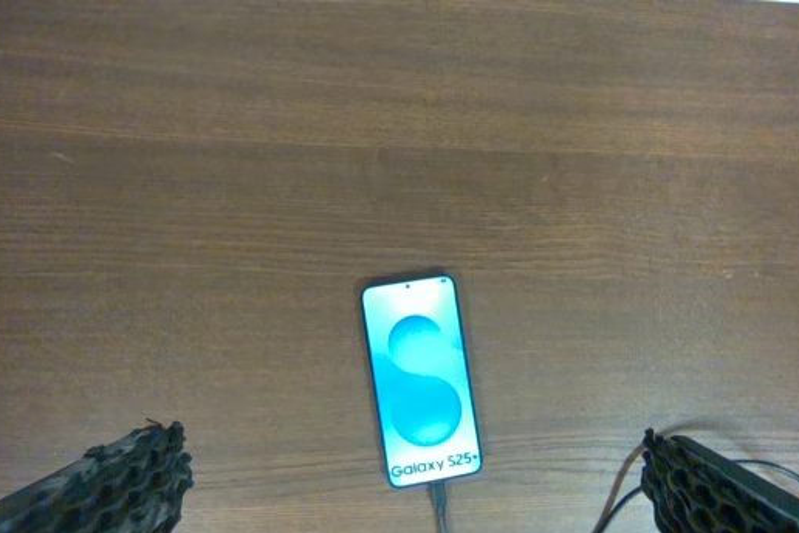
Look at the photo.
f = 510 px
The real width of the phone is roughly seven centimetres.
In real life, the phone is about sixteen centimetres long.
